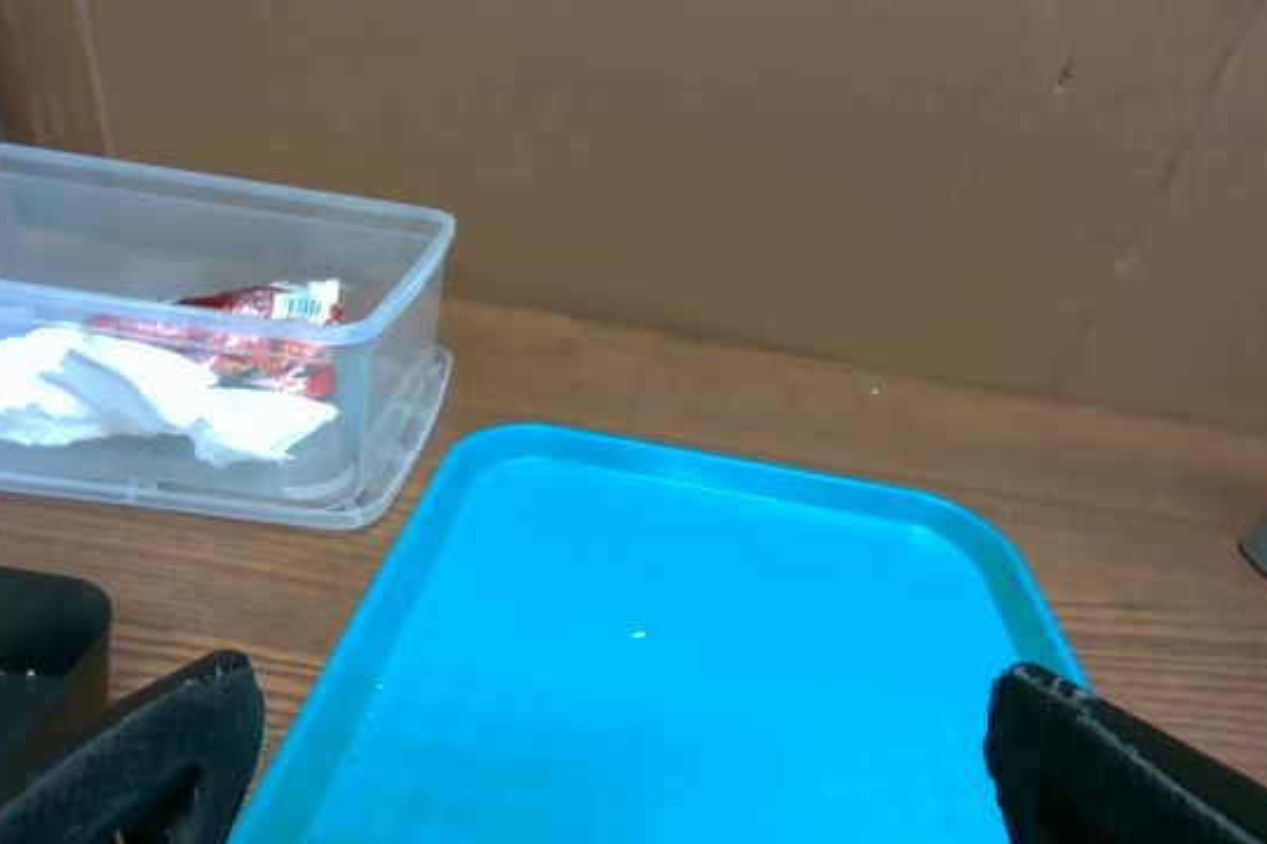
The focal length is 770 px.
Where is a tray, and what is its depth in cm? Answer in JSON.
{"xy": [681, 643], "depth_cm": 32.7}
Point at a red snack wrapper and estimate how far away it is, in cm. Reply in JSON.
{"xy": [280, 364], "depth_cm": 32.1}
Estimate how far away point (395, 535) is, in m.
0.36
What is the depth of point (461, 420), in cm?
45.6
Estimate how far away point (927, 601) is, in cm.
37.4
